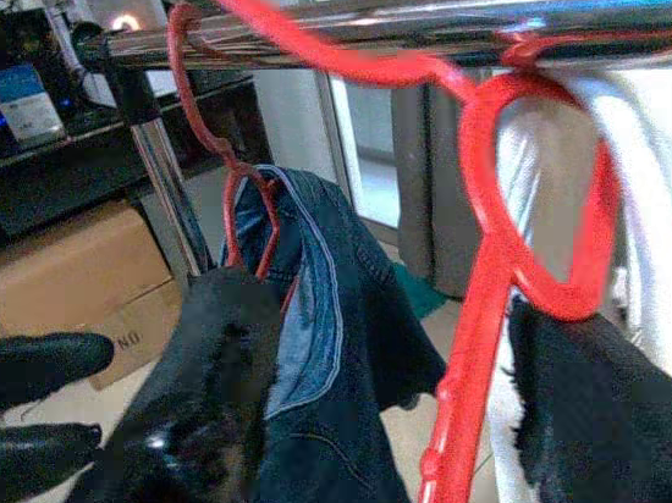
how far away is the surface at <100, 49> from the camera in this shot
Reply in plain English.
Relative to the camera, the surface at <100, 49> sits at a depth of 324 millimetres.
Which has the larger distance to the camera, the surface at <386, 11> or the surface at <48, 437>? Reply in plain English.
Between the surface at <386, 11> and the surface at <48, 437>, the greater distance from the camera belongs to the surface at <48, 437>.
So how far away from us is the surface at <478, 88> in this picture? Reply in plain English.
Along the camera's viewing axis, the surface at <478, 88> is 93 millimetres out.
